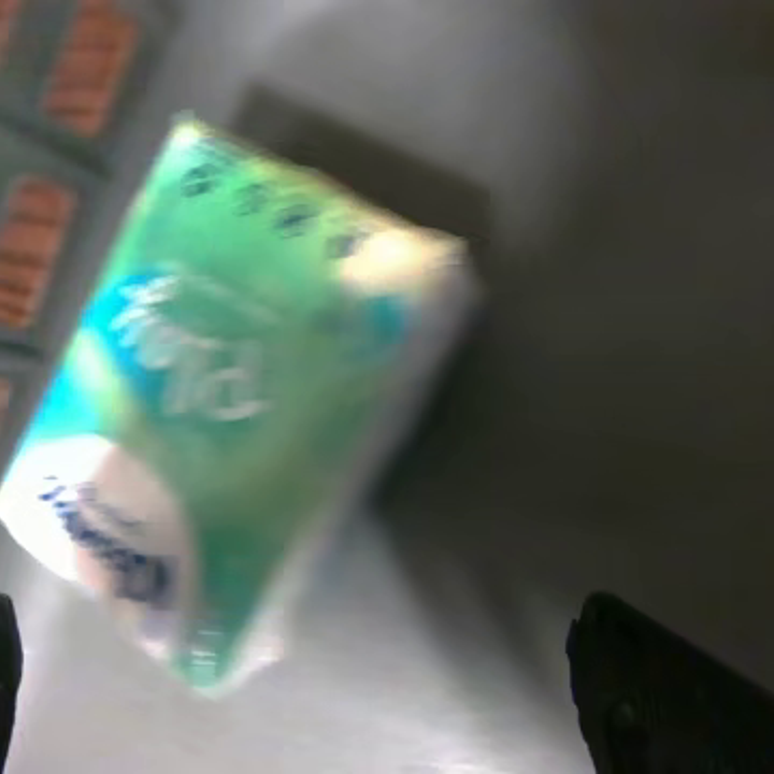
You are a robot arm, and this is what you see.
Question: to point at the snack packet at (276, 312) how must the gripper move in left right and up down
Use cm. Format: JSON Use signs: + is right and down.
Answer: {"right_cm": -0.1, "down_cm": -3.9}

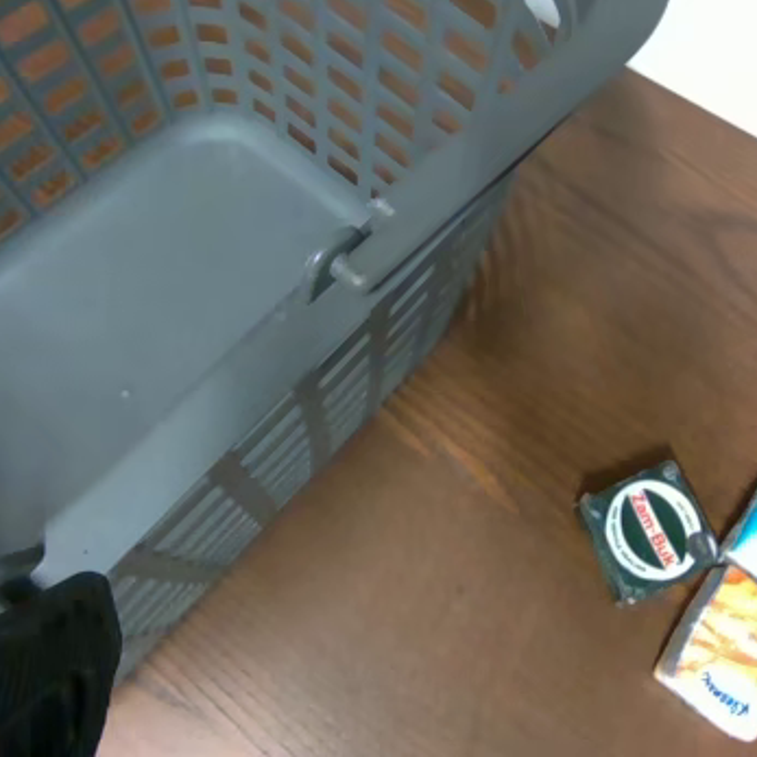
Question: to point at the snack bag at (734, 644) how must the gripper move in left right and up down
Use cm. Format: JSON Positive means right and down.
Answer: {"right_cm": 14.9, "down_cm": 22.6}

